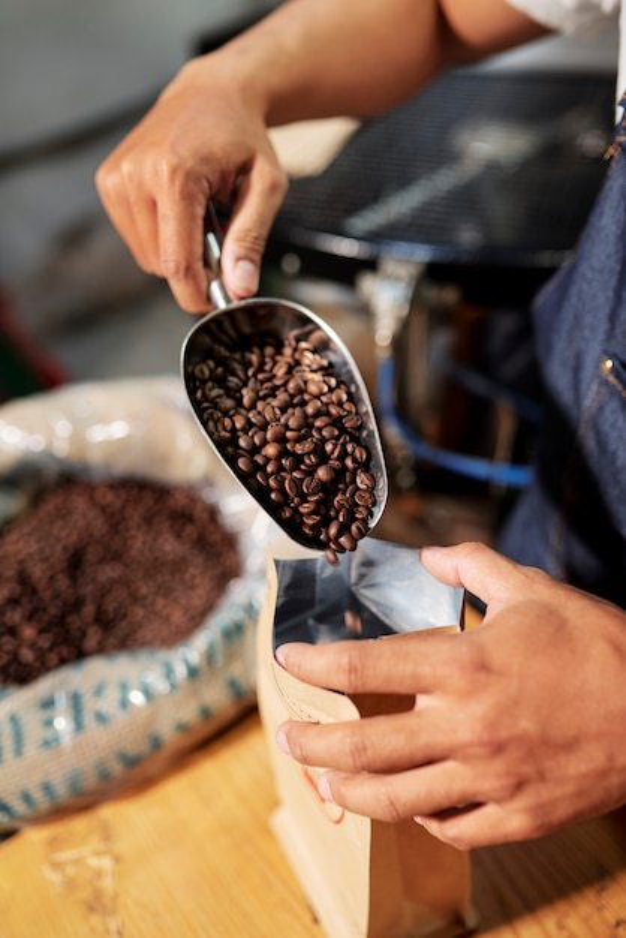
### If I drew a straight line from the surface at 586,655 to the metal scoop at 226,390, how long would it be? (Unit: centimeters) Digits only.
22.7

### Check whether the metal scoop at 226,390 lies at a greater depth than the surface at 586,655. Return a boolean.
true

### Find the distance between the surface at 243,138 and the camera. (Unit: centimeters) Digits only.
61.9

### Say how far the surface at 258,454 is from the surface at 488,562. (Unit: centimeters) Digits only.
13.3

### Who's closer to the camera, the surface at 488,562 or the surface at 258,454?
surface at 488,562

